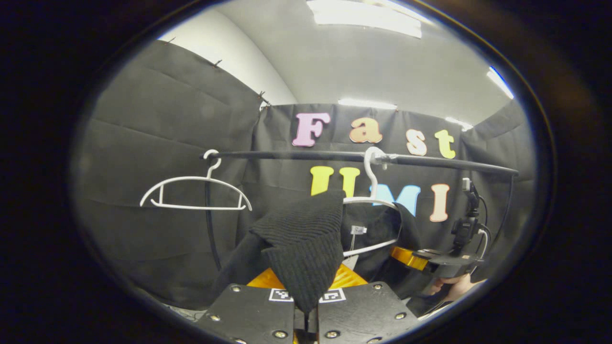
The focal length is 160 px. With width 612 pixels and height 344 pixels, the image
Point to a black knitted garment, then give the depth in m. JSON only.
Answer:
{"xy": [301, 248], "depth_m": 0.079}

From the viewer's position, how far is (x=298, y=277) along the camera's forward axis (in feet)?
0.212

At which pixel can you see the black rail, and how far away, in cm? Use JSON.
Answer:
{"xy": [430, 162], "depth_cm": 20.7}

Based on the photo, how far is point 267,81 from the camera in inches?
63.28

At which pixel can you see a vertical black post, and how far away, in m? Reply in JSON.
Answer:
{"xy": [209, 224], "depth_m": 0.412}

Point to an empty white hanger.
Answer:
(193, 193)

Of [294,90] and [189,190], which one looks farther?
[294,90]

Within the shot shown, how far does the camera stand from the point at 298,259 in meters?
0.074

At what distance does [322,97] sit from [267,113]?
1552mm

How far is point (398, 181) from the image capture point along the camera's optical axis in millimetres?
774

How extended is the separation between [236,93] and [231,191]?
3.195ft

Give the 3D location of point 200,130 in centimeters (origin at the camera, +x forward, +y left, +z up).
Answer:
(82.0, 72.3, 34.9)

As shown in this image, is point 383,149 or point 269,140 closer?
point 383,149

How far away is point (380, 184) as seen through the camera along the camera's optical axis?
80.1 centimetres

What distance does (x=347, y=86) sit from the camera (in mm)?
1980

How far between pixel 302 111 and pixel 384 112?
2.158ft

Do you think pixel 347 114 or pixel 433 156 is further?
pixel 347 114

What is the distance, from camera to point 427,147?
0.736 meters

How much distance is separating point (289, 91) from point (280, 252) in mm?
2700

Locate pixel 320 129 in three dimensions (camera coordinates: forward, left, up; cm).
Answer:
(107.3, -10.3, 38.3)

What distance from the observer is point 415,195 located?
0.703m
